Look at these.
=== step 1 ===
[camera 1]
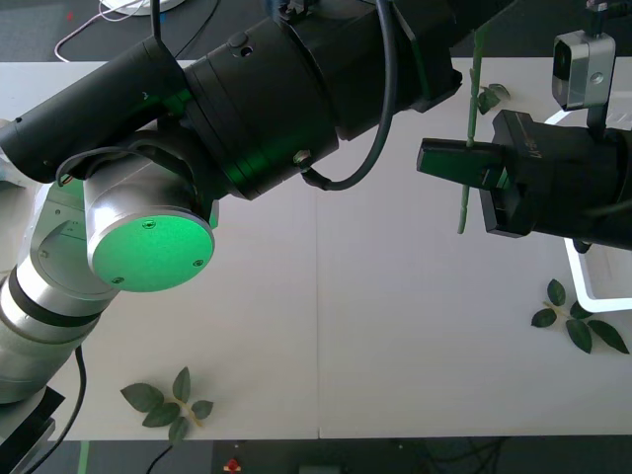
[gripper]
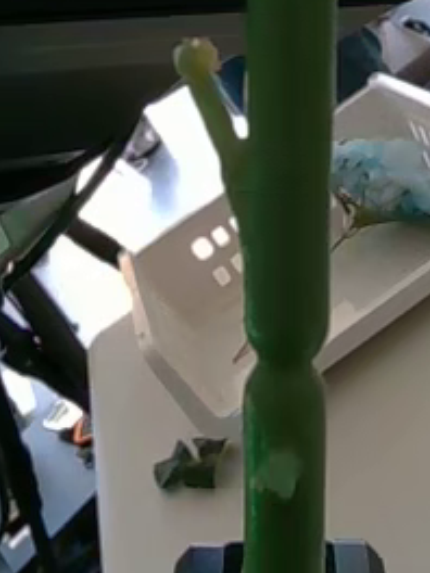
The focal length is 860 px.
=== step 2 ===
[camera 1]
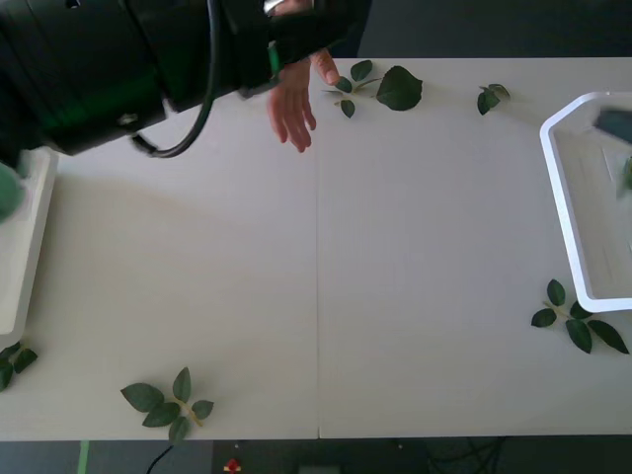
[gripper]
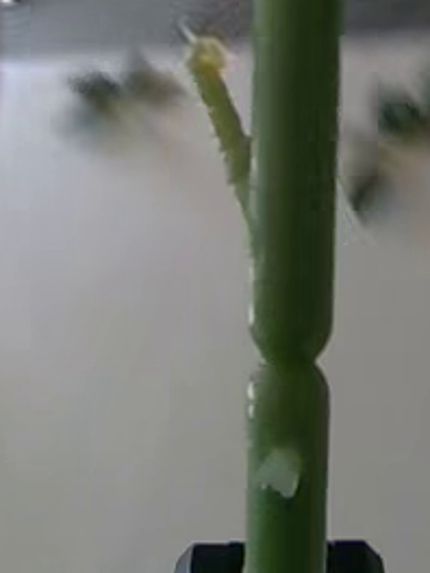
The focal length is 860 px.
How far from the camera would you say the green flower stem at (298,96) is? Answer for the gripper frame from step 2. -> ~0.056 m
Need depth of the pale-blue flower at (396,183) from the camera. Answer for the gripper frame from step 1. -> ~0.856 m
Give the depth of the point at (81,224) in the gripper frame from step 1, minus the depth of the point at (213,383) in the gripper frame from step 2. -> 0.829 m
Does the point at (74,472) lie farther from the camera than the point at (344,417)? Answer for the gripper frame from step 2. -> yes
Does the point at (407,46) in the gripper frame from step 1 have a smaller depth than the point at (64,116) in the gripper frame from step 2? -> no
